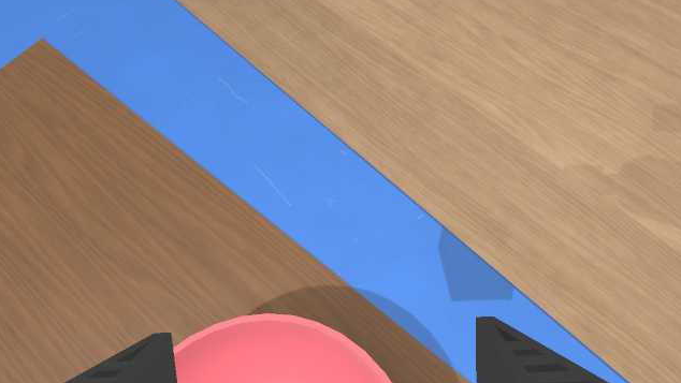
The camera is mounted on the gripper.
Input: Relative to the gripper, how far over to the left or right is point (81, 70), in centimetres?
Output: Probably 21.3 centimeters left.
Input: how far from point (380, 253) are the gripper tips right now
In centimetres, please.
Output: It's 17.3 centimeters.
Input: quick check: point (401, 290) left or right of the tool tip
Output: Right!
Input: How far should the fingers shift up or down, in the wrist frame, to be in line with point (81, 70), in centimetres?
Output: Just 6.4 centimeters up.
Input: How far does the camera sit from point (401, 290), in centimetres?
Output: 26.6 centimeters from the camera.
